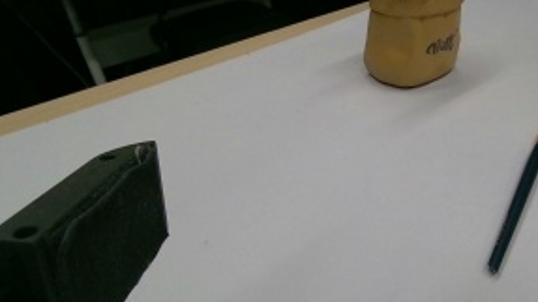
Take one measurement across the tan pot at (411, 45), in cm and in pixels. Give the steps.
True size ≈ 7.5 cm
Opposite edges: (368, 24), (458, 32)
Apparent size = √((458 - 368)² + (32 - 24)²) = 90 px
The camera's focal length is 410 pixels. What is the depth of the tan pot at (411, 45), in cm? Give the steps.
Distance from the camera = focal length × true size / apparent size = 410 × 7.5 / 90 = 34.2 cm
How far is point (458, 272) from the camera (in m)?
0.19
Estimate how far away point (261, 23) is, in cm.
125.3
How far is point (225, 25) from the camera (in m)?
1.25
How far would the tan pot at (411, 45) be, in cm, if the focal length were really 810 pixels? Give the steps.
Distance from the camera = focal length × true size / apparent size = 810 × 7.5 / 90 = 67.5 cm
